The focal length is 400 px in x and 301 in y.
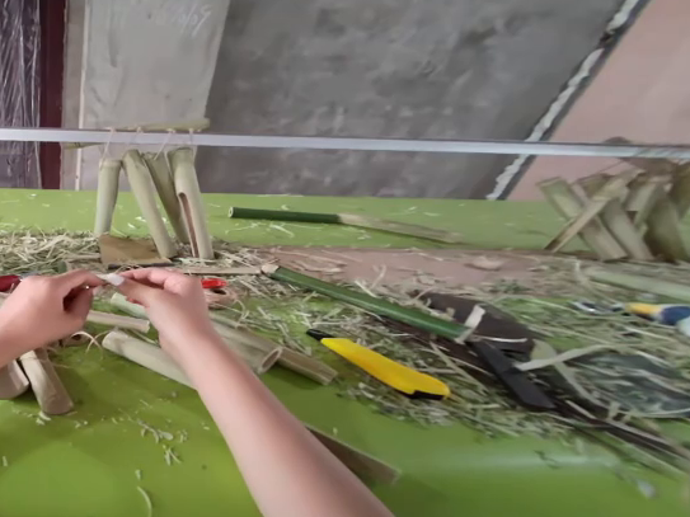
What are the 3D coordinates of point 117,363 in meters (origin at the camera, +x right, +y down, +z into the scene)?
(-0.192, 0.141, 0.368)

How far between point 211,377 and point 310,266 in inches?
22.06

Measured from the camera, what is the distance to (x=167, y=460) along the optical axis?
282 millimetres

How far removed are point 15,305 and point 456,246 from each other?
3.516 ft

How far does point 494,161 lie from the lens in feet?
12.389

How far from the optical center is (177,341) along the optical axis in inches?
12.24

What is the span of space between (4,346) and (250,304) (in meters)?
0.400

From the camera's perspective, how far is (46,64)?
1.509 m

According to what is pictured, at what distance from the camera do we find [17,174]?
1.671 m

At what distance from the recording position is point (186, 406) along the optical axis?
348mm

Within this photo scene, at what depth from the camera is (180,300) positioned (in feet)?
1.061

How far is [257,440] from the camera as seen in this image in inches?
11.66

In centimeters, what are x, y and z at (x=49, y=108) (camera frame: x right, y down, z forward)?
(-116.7, -96.8, 158.8)

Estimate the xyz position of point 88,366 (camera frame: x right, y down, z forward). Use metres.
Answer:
(-0.213, 0.142, 0.347)

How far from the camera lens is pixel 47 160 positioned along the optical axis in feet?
5.309
